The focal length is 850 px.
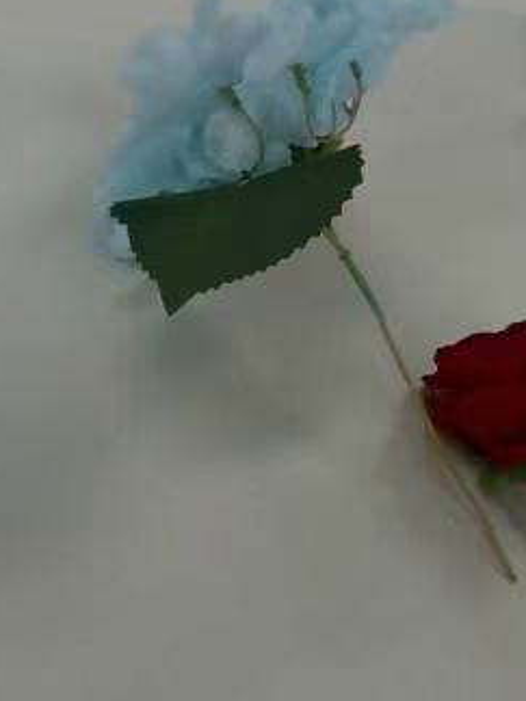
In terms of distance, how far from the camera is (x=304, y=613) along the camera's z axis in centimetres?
32.9

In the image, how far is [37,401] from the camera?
32.5 cm

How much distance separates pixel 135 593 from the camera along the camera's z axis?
0.301 metres

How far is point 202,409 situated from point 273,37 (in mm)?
149

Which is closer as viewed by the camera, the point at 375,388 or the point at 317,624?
the point at 317,624

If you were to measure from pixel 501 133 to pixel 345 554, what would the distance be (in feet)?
1.338

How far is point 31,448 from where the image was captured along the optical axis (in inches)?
12.34

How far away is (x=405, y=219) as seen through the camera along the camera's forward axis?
512 millimetres

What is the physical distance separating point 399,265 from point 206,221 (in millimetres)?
218

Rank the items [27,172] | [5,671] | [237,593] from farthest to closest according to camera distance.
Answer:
1. [27,172]
2. [237,593]
3. [5,671]

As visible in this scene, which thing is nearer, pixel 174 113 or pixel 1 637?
pixel 1 637

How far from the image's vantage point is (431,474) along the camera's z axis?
405 mm

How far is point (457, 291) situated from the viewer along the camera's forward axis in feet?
1.639

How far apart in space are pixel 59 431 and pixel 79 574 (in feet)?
0.183

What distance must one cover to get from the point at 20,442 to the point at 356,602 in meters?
0.147

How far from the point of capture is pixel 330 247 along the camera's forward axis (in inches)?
18.19

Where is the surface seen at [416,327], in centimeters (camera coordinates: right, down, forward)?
(8.4, -1.2, 46.1)

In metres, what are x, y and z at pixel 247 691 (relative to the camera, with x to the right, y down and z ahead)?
(-0.005, 0.123, 0.300)

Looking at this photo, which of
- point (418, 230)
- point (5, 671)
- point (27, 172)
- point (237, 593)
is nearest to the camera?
point (5, 671)

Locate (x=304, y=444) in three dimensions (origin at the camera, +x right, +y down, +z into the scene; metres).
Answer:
(0.019, 0.042, 0.377)

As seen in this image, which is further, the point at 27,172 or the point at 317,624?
the point at 27,172

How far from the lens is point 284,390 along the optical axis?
38.8cm

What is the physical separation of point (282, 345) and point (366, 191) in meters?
0.150
